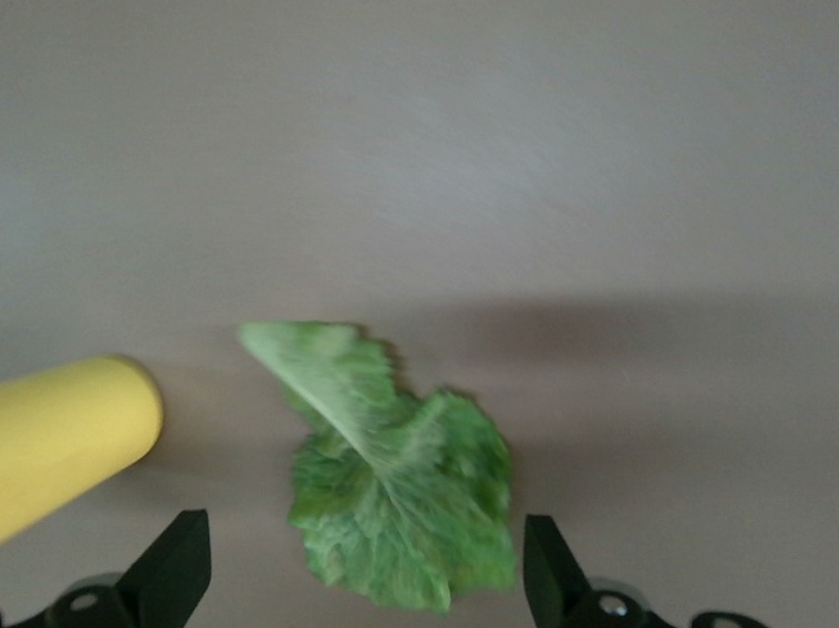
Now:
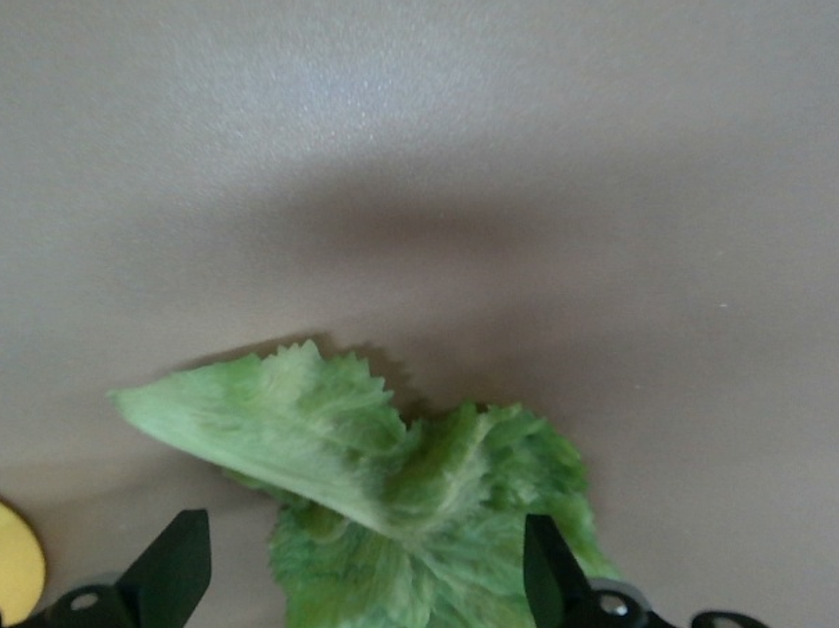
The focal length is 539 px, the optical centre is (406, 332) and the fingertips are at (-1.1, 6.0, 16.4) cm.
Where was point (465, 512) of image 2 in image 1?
[421, 466]
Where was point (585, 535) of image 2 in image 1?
[500, 509]
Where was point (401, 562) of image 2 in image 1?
[371, 483]
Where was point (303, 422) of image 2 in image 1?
[334, 370]
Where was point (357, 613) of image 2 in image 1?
[335, 513]
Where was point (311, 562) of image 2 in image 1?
[317, 476]
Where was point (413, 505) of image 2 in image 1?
[386, 444]
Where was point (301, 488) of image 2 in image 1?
[323, 410]
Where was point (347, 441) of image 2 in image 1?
[357, 391]
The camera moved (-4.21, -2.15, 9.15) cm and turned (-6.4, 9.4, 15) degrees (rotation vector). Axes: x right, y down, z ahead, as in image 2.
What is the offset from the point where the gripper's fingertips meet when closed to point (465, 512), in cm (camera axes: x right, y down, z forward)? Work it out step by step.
Match in image 1: (421, 466)
Lens distortion: small
Corrected for the turn = (421, 466) rotated by (6.4, -9.4, -15) degrees = (360, 408)
Shift in x = 360 - 465 = -105 px
Pixels from centre = 360 - 406 = -46 px
Depth = (focal length * move right - pixels from centre * move ahead) / shift = (539 * (-4.21) - (-46) * 9.15) / (-105) = (-2269.19 - (-420.9)) / (-105) = -1848.29 / (-105) = 17.6 cm
Right of the camera = (x - centre x) * depth / focal length = (465 - 406) * 17.6 / 539 = 1.9 cm
Down from the camera = (y - centre y) * depth / focal length = (512 - 332) * 17.6 / 539 = 5.9 cm
From the fingertips = (right, down, depth) - fingertips = (1.9, 5.9, 17.6) - (-1.1, 6.0, 16.4) = (3.0, -0.1, 1.2) cm
Would closing now pinch that exact spot? maybe
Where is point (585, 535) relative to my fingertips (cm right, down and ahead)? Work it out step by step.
Match in image 1: (500, 509)
Lens distortion: small
Corrected for the turn = (500, 509) rotated by (6.4, -9.4, -15) degrees = (443, 425)
Shift in x = 443 - 585 = -142 px
Pixels from centre = 443 - 406 = 37 px
Depth = (focal length * move right - pixels from centre * move ahead) / shift = (539 * (-4.21) - 37 * 9.15) / (-142) = (-2269.19 - 338.55) / (-142) = -2607.74 / (-142) = 18.4 cm
Right of the camera = (x - centre x) * depth / focal length = (585 - 406) * 18.4 / 539 = 6.1 cm
Down from the camera = (y - centre y) * depth / focal length = (535 - 332) * 18.4 / 539 = 6.9 cm
From the fingertips = (right, down, depth) - fingertips = (6.1, 6.9, 18.4) - (-1.1, 6.0, 16.4) = (7.2, 0.9, 2.0) cm
Would closing now pinch that exact spot? no
